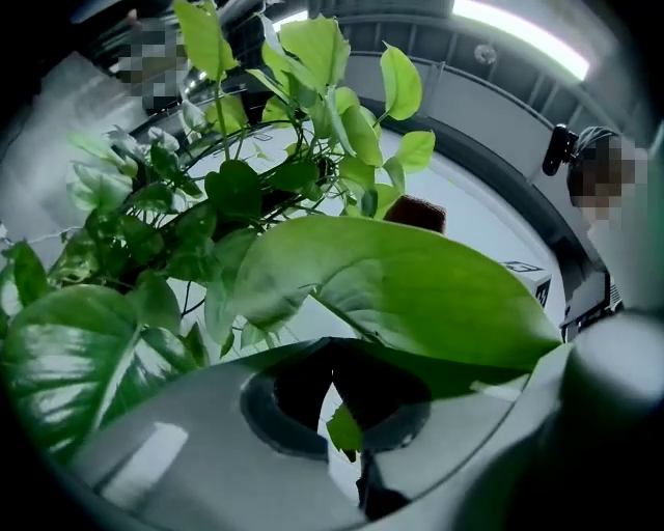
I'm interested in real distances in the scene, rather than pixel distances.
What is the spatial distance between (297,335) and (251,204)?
0.40 meters

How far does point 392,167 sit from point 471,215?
109.6cm

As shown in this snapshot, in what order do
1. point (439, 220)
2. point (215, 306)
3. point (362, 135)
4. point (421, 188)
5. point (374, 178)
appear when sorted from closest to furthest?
1. point (439, 220)
2. point (215, 306)
3. point (362, 135)
4. point (374, 178)
5. point (421, 188)

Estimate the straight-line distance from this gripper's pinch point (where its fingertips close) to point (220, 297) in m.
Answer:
0.14

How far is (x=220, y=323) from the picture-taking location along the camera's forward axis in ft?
0.50

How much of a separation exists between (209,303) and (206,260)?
45mm

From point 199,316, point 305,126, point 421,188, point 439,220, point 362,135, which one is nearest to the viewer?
point 439,220

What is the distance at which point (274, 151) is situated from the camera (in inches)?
43.05

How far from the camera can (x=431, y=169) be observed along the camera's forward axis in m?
1.18

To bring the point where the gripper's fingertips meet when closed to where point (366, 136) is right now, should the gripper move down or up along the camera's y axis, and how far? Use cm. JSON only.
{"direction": "up", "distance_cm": 23.1}

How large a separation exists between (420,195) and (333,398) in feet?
3.85

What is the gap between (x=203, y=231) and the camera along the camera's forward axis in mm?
179

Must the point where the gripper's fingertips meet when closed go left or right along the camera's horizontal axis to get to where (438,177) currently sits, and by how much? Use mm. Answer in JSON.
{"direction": "right", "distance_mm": 920}

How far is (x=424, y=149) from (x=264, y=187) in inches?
13.14

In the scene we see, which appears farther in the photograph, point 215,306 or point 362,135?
point 362,135

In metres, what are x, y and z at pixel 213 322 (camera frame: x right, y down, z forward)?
(-0.128, 0.064, 0.140)

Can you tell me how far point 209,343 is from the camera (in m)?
0.42

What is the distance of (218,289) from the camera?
15.3cm

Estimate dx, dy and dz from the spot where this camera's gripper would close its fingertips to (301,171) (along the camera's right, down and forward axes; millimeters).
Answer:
(-59, -207, 129)

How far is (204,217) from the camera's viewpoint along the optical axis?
7.04 inches

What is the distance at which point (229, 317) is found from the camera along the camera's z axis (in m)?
0.18

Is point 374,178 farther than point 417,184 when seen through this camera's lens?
No

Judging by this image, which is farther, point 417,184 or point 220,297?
point 417,184

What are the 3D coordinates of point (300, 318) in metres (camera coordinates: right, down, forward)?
(-0.104, 0.184, 0.494)

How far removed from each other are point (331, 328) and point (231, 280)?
1.247 ft

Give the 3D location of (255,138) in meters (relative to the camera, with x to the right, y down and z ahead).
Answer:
(-0.780, -1.283, 1.262)

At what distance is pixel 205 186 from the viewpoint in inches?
6.96
